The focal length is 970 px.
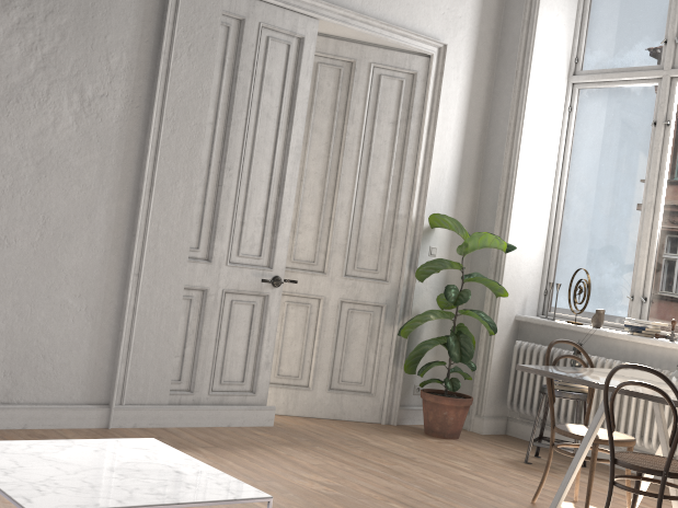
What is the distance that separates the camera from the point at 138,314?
5980mm

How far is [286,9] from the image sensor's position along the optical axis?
6496 mm

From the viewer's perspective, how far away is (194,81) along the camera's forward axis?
239 inches

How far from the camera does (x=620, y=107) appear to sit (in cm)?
745

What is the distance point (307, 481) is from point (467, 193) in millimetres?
3226

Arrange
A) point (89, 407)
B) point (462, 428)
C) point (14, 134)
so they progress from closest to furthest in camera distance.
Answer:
point (14, 134) < point (89, 407) < point (462, 428)

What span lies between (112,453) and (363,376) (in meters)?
3.86

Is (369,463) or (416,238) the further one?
(416,238)

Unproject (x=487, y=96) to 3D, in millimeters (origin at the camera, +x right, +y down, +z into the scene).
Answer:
(1194, -1261, 7769)

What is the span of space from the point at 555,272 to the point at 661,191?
1.10 metres

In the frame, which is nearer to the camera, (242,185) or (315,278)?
(242,185)

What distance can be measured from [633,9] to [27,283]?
4.92 metres

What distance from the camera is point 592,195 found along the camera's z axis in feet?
24.8

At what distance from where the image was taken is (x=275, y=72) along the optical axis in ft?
21.4

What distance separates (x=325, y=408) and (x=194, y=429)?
1.33m

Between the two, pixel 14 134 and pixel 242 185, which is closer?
pixel 14 134

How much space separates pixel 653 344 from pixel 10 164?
434 cm

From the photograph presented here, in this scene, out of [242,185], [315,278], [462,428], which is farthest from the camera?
[462,428]

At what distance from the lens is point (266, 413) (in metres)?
6.63

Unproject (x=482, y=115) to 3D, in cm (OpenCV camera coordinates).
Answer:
(115, -111, 775)

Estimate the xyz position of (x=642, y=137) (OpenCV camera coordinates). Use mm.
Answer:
(2275, -875, 7279)

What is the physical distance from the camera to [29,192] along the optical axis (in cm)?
548

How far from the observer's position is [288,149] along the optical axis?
6605mm
